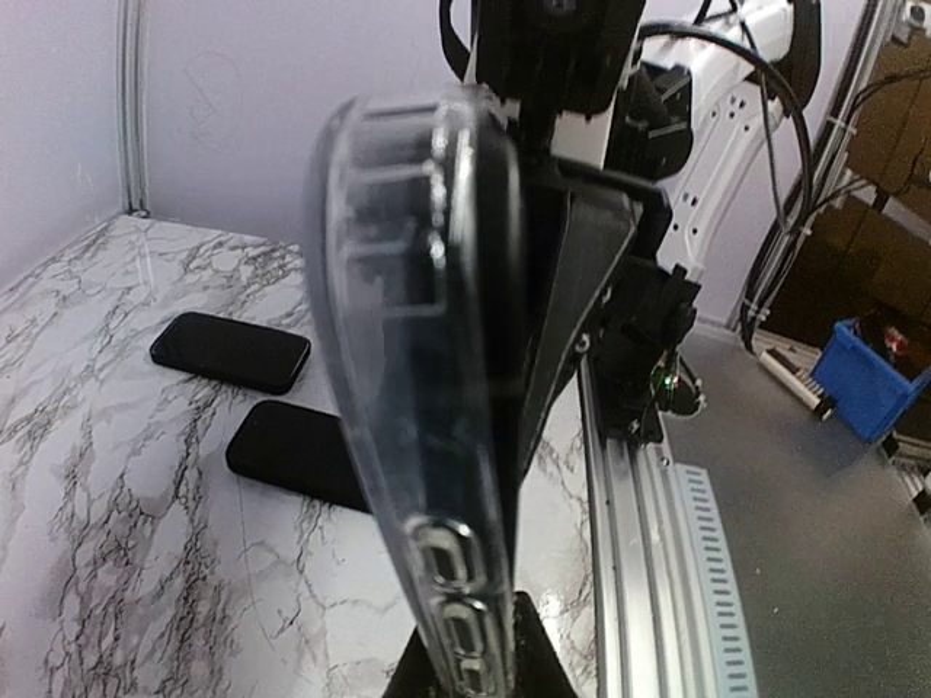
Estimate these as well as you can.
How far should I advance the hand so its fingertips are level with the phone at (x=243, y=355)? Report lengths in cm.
32 centimetres

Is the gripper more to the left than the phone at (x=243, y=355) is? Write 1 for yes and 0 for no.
0

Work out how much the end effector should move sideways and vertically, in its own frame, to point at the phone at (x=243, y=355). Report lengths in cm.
left: 21 centimetres, down: 8 centimetres

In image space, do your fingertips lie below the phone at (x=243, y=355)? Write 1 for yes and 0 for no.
1

